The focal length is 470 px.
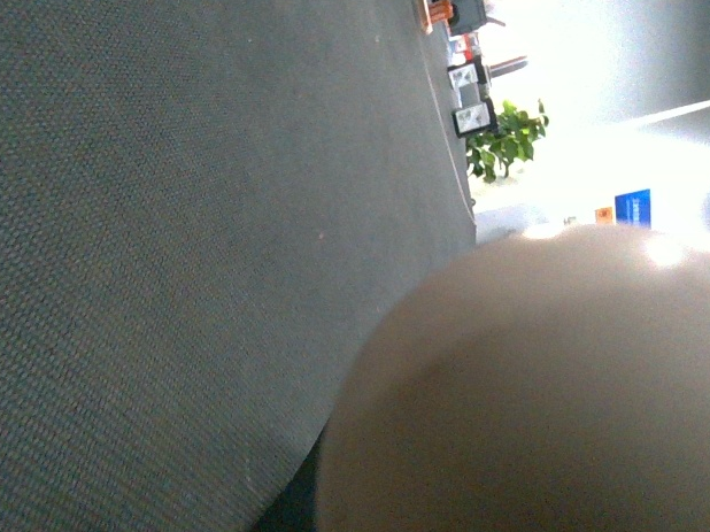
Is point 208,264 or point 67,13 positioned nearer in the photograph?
point 67,13

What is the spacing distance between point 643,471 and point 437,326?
30 mm

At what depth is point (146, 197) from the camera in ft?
0.53

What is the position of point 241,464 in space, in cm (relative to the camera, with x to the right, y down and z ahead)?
(-4.4, 7.7, 17.9)

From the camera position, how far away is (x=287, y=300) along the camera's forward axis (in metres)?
0.24

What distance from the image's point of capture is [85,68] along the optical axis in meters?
0.15

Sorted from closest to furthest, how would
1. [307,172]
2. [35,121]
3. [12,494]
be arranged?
[12,494] → [35,121] → [307,172]

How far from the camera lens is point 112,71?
6.29 inches

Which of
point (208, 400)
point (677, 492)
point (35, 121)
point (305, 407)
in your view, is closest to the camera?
point (677, 492)

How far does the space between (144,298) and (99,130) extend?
2.19 inches

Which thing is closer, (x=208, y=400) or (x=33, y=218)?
(x=33, y=218)

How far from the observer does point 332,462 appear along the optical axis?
0.07m

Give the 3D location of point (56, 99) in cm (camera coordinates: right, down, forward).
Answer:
(-8.8, -4.9, 13.8)

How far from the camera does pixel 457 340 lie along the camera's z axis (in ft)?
0.21

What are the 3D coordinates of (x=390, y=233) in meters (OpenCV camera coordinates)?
(0.035, -0.033, 0.470)

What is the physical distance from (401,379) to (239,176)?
6.98 inches

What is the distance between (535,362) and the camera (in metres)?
0.06

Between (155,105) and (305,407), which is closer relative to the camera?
(155,105)

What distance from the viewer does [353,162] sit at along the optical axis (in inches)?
15.81

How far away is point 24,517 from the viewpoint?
0.11 meters

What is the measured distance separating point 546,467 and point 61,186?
0.14m

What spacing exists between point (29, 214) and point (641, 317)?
13.9 cm
